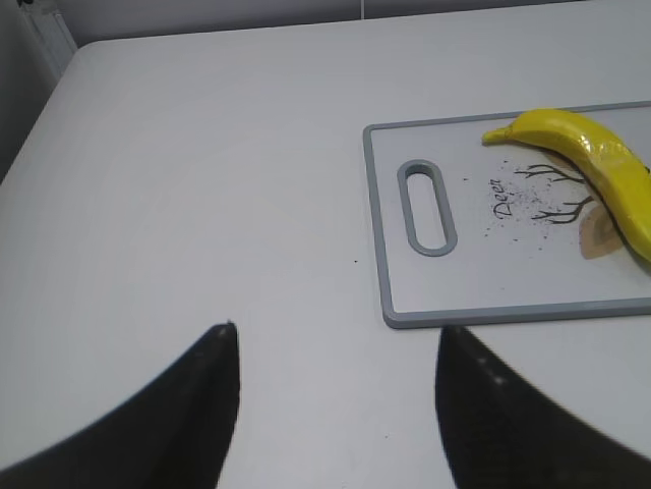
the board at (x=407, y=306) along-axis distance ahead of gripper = 23.3 centimetres
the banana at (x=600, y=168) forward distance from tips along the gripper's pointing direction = 30.7 centimetres
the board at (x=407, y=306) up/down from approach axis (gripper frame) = 11.4 centimetres down
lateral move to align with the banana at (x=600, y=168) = 22.1 centimetres to the right
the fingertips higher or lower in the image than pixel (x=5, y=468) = higher
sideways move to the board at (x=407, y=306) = 5.6 centimetres to the right
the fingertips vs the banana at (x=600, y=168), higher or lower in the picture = lower
